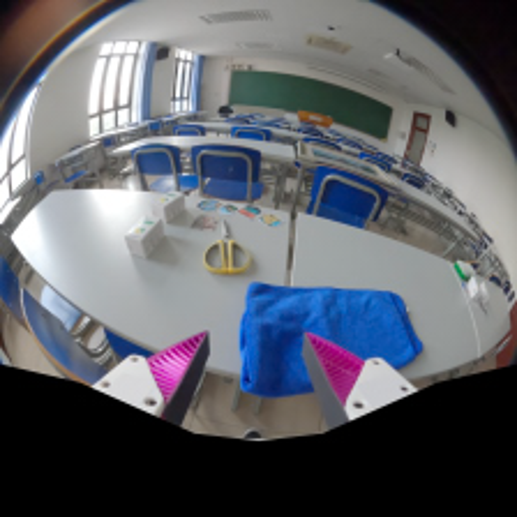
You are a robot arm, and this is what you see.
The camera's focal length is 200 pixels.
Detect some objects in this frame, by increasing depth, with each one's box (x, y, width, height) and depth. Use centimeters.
1. blue towel: [240, 284, 182, 113]; 25.4 cm
2. white box: [125, 217, 39, 41]; 31.3 cm
3. yellow scissors: [203, 222, 49, 53]; 37.1 cm
4. white box: [152, 192, 33, 32]; 40.0 cm
5. blue chair: [307, 166, 81, 62]; 89.3 cm
6. blue chair: [132, 143, 66, 49]; 96.4 cm
7. blue chair: [192, 145, 71, 58]; 101.6 cm
8. blue chair: [173, 125, 32, 11]; 157.4 cm
9. blue chair: [402, 173, 23, 16]; 157.9 cm
10. blue chair: [231, 127, 41, 14]; 167.5 cm
11. green chalkboard: [228, 72, 164, 66]; 468.7 cm

